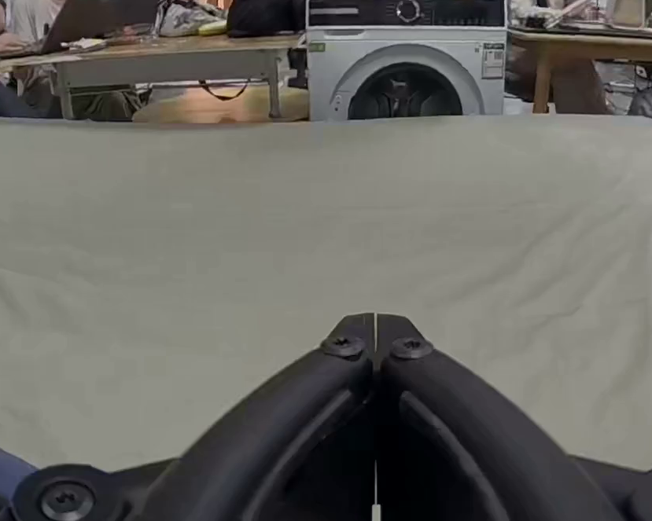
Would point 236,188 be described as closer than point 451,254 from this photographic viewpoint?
No

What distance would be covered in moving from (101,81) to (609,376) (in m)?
1.519

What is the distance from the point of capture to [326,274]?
0.443 m

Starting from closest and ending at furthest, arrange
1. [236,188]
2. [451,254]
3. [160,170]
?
[451,254] → [236,188] → [160,170]

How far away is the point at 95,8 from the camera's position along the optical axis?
3.619 feet

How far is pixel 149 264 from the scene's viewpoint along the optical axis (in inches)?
18.17

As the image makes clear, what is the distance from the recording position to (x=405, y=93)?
1.241m

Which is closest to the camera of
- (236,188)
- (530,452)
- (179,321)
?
(530,452)

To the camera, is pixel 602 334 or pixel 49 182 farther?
pixel 49 182

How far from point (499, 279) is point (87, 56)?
1122 millimetres

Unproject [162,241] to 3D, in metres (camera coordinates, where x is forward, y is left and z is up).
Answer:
(0.502, 0.188, 0.014)

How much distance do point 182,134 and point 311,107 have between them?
0.495 metres

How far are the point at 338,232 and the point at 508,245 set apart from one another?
0.190 metres

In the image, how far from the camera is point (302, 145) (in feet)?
2.644

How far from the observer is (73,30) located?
106.4 centimetres

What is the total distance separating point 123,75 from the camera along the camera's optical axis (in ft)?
4.050

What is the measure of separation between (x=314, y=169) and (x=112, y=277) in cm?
36.2

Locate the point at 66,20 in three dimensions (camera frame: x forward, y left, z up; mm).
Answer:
(1011, 766, 613)

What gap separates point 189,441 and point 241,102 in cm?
154.1

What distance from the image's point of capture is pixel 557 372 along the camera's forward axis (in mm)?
307

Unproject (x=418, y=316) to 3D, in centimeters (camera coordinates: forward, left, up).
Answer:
(38.1, -7.8, -5.0)

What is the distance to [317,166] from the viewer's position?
0.704m

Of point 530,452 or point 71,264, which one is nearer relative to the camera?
point 530,452
